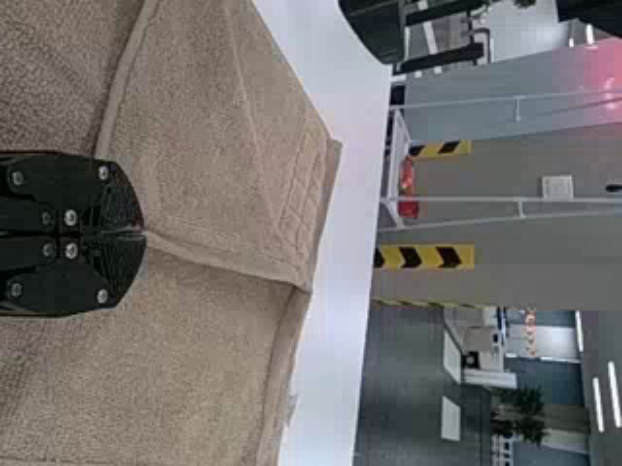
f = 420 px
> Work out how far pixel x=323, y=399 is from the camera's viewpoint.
42.5 cm
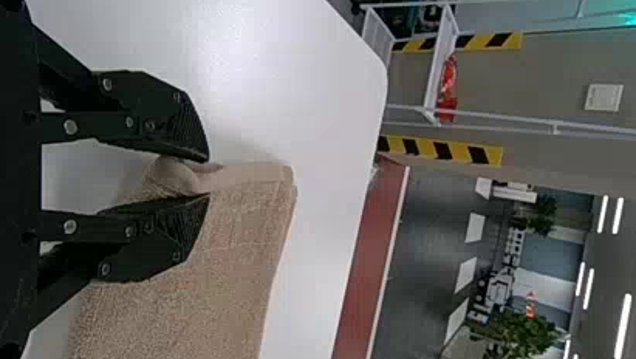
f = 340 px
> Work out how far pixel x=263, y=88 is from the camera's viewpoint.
27.7 cm
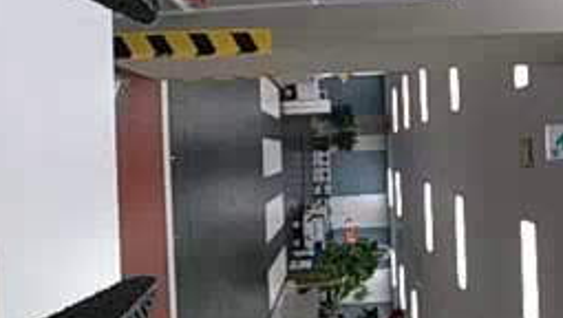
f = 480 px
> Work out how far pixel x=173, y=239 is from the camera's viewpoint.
328.9 cm
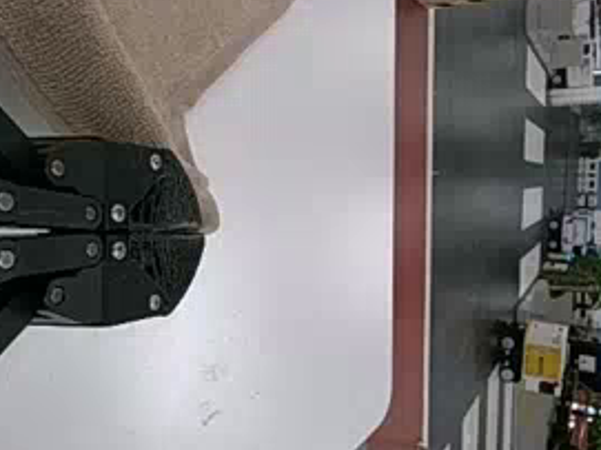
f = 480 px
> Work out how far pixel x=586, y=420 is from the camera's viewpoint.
971.5 cm
